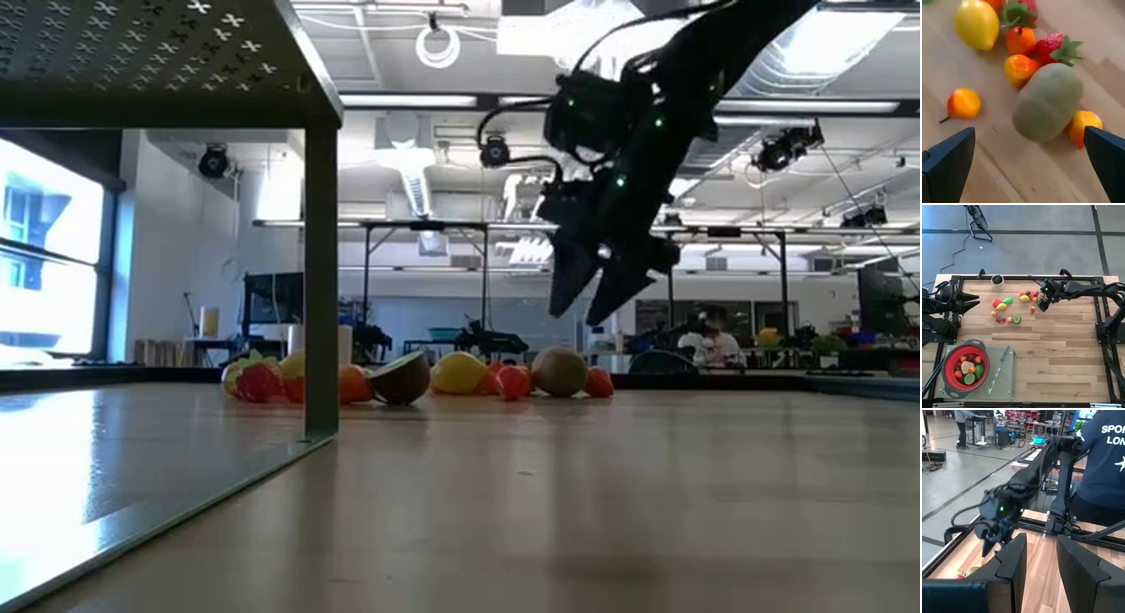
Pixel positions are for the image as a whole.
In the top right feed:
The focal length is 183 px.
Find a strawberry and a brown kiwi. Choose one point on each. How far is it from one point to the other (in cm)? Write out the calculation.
Strawberry: at (1055, 48), depth ≈ 16.7 cm
Brown kiwi: at (1047, 101), depth ≈ 14.8 cm
Difference across the image ≈ 5.0 cm
Depth difference = 16.7 − 14.8 = 1.9 cm
Distance = √(difference across the image² + depth difference²) = √(5.0² + 1.9²) = 5.3 cm
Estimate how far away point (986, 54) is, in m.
0.200
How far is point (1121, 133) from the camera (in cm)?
17.8
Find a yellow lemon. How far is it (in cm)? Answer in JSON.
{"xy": [976, 22], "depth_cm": 16.9}
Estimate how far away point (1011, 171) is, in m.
0.181
